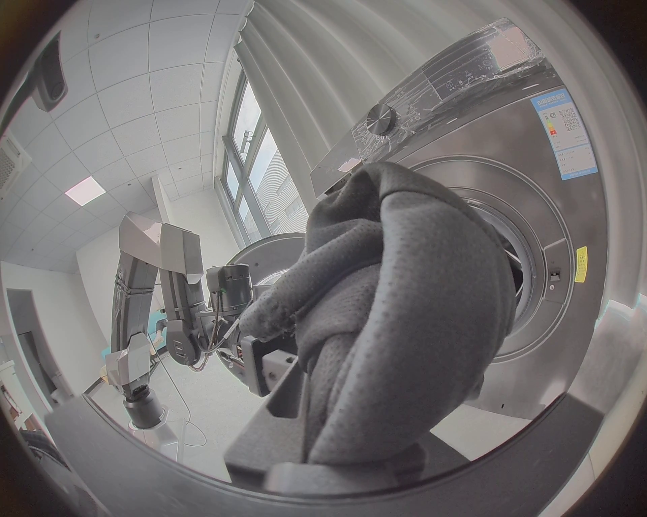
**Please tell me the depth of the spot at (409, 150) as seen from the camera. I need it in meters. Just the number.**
0.250

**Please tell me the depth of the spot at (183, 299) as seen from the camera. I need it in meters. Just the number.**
0.194

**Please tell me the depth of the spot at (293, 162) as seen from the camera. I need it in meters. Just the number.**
1.116

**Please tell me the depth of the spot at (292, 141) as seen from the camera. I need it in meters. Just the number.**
1.020

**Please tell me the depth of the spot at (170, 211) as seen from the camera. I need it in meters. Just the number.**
2.868

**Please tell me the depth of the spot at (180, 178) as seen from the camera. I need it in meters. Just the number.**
2.555

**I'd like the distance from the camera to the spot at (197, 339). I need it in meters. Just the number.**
0.189

